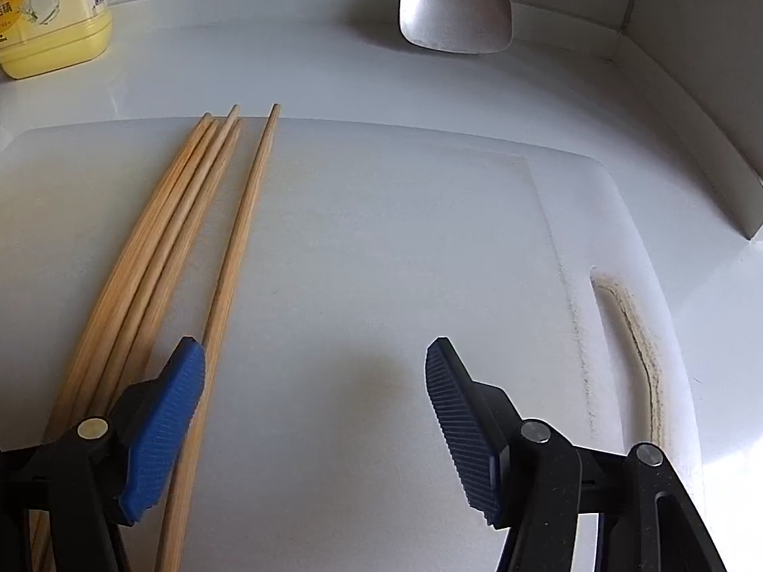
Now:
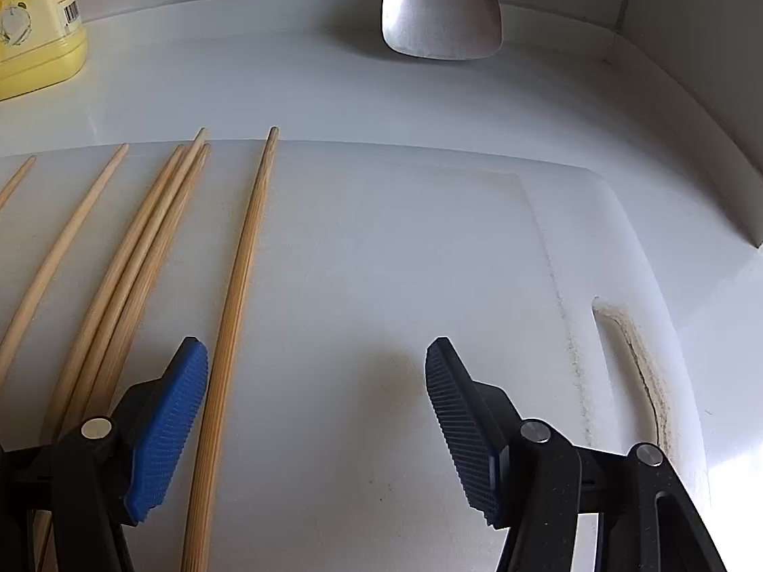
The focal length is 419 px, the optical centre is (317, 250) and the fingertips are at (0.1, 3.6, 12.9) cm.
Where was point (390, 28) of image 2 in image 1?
[407, 22]
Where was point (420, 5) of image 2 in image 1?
[435, 1]
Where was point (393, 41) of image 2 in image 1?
[409, 33]
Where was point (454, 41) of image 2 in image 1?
[466, 36]
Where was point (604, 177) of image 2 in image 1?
[604, 165]
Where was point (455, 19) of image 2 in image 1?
[468, 15]
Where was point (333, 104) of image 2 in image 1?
[351, 89]
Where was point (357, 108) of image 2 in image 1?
[373, 93]
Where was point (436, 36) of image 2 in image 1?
[450, 31]
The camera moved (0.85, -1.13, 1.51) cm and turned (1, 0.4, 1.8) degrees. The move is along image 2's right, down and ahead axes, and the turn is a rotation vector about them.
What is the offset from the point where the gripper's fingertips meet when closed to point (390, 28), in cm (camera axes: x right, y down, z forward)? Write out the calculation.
Same point in image 1: (407, 22)
Lens distortion: too large to triangulate
Estimated depth ≈ 27.7 cm
Right of the camera ≈ 5.5 cm
Down from the camera ≈ -16.5 cm
Offset = (right, down, depth) - fingertips = (5.5, -16.5, 27.7) - (0.1, 3.6, 12.9) = (5.4, -20.1, 14.8) cm
If I closed now, would that point be between the fingertips? no
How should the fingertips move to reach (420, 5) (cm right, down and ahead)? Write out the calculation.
Same point in image 1: (435, 1)
Lens distortion: too large to triangulate
Estimated depth ≈ 26.1 cm
Right of the camera ≈ 7.5 cm
Down from the camera ≈ -17.9 cm
Offset = (right, down, depth) - fingertips = (7.5, -17.9, 26.1) - (0.1, 3.6, 12.9) = (7.4, -21.5, 13.2) cm
If I closed now, would that point be between the fingertips? no
